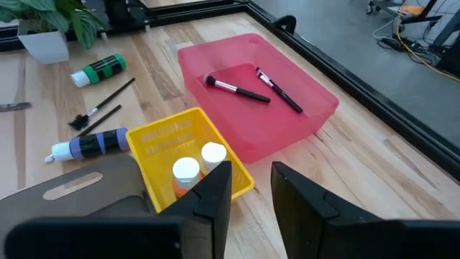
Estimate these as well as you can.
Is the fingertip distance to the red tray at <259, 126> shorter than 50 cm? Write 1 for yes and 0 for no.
1
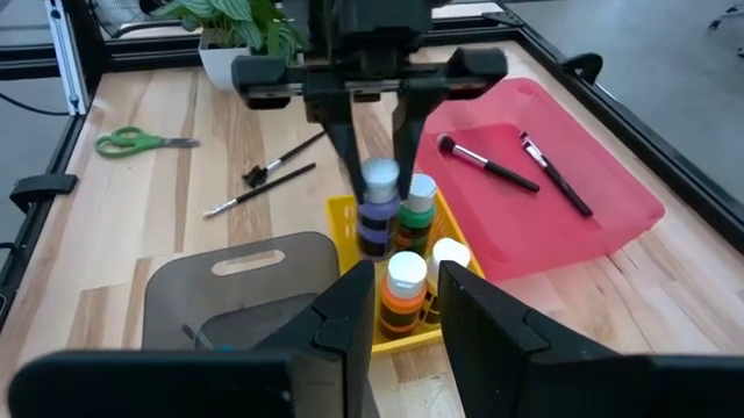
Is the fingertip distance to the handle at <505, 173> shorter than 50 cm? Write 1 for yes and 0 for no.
1
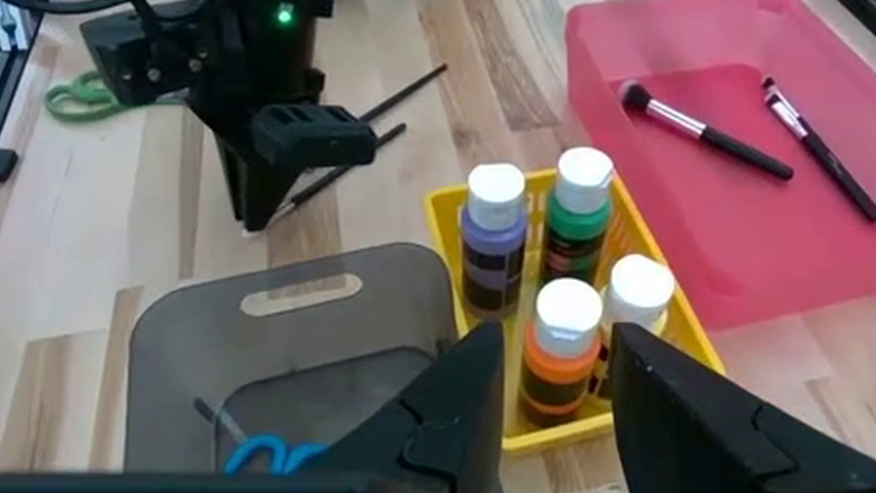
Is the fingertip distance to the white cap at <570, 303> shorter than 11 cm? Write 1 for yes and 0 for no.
0
